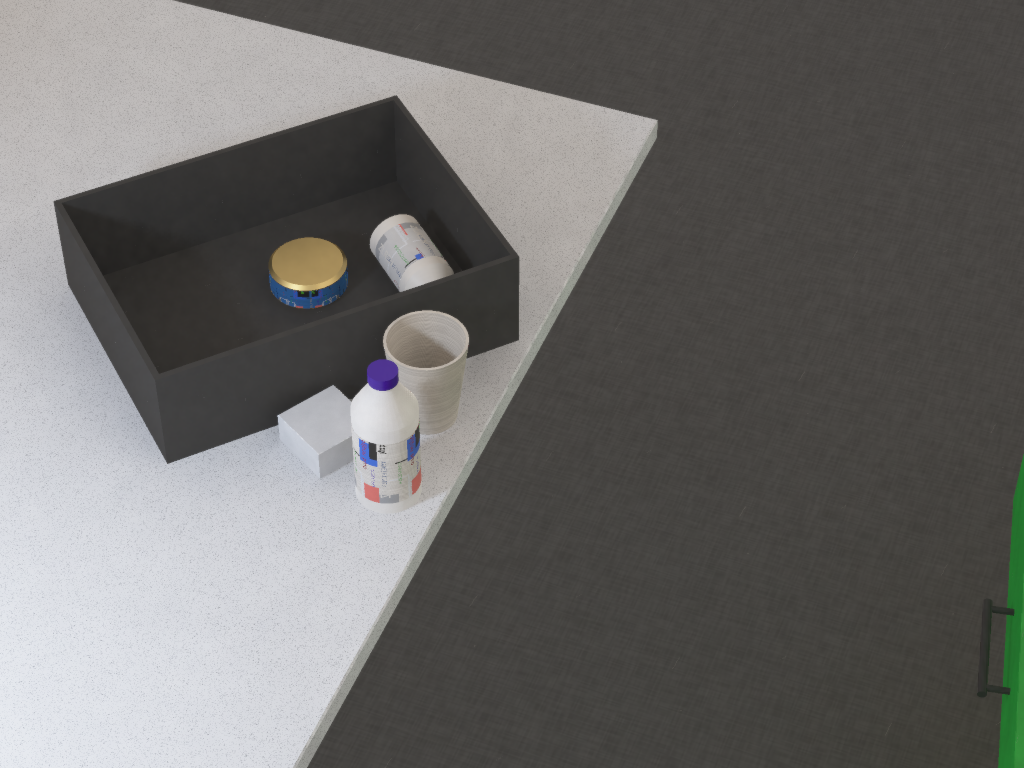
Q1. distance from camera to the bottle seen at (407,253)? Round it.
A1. ~8 ft.

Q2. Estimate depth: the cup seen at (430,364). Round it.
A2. ~8 ft.

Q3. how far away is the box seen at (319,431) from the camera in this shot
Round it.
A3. ~8 ft.

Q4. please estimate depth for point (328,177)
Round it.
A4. ~9 ft.

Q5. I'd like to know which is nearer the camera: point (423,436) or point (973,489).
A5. Point (423,436).

